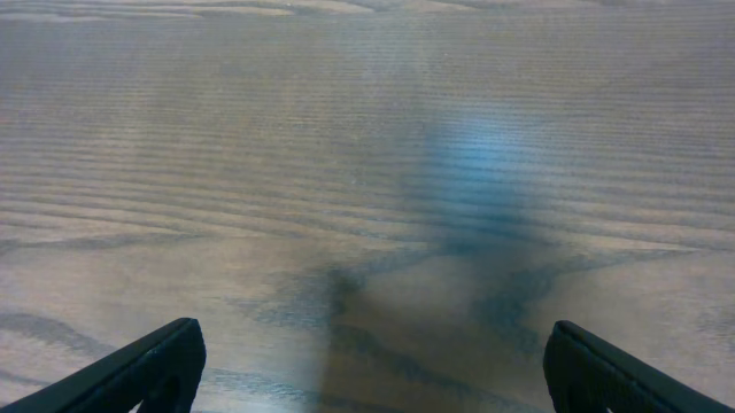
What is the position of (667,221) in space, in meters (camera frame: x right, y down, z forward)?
(0.153, 0.008, 0.189)

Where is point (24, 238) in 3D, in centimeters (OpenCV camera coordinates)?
(-20.2, 1.8, 21.6)

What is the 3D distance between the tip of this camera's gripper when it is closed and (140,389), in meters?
0.05

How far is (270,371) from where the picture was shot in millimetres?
175

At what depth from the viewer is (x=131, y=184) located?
8.91 inches

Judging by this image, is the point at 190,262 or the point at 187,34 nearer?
the point at 190,262

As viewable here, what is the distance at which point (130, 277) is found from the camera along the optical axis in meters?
0.20

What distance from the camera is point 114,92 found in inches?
10.30

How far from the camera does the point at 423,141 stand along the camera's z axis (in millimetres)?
222

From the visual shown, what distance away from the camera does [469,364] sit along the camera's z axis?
6.66 inches

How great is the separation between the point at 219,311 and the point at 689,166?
0.859ft

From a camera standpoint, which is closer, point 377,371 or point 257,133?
point 377,371

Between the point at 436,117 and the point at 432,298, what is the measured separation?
0.11 m

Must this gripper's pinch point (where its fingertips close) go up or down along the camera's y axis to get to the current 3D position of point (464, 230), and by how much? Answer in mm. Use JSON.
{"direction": "up", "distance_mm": 22}

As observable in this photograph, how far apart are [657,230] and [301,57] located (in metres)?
0.24

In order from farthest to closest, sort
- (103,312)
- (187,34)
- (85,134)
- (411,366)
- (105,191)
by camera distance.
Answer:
(187,34) → (85,134) → (105,191) → (103,312) → (411,366)

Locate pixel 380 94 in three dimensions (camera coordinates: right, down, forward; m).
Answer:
(0.007, -0.073, 0.240)

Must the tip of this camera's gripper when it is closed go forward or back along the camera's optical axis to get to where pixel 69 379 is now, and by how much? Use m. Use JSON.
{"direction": "back", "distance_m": 0.031}

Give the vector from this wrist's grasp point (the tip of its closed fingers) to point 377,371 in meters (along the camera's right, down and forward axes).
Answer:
(0.004, 0.042, 0.076)

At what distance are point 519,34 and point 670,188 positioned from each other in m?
0.14

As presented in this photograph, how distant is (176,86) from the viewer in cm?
25.9

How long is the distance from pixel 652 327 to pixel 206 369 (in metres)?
0.21

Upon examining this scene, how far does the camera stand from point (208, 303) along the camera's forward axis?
191mm

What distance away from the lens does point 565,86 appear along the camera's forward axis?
23.1 cm

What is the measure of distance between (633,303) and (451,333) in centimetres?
8.7

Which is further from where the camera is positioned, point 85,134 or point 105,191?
point 85,134

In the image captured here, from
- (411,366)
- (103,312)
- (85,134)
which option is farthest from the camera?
(85,134)
